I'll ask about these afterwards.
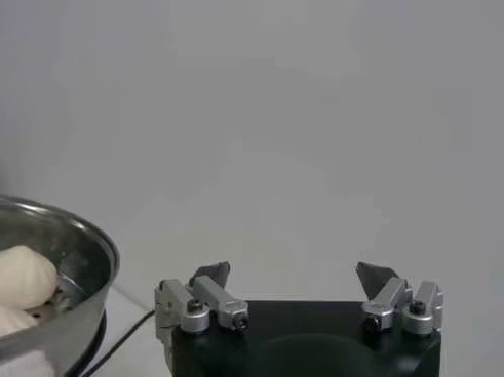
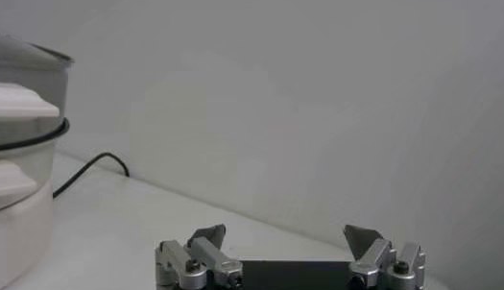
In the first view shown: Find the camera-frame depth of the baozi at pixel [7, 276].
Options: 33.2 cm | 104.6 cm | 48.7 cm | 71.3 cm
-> 33.2 cm
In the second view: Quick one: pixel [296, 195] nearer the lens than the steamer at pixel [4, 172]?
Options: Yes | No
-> No
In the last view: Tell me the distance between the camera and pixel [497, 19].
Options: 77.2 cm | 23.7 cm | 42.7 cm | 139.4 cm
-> 42.7 cm
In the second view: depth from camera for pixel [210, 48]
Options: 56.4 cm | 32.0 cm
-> 56.4 cm
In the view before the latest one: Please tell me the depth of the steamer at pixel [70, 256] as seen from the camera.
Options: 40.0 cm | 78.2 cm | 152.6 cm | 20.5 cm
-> 40.0 cm
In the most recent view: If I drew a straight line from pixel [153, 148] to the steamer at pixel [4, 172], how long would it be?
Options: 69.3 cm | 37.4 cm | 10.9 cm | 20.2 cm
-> 37.4 cm
